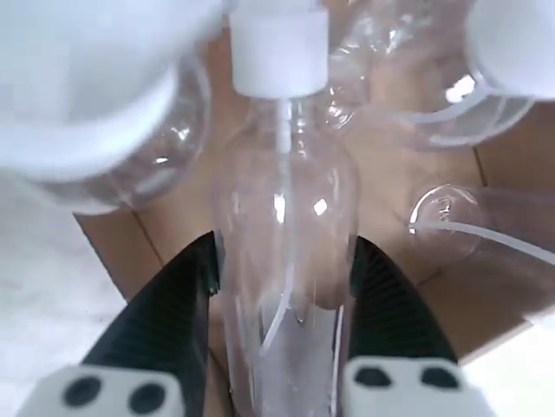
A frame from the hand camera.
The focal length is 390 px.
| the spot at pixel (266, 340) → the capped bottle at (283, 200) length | 4.9 centimetres |
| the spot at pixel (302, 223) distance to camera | 11.0 centimetres |
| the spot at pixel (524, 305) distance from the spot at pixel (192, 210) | 14.2 centimetres |
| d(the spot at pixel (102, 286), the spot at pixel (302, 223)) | 9.9 centimetres |
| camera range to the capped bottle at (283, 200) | 10.7 centimetres |
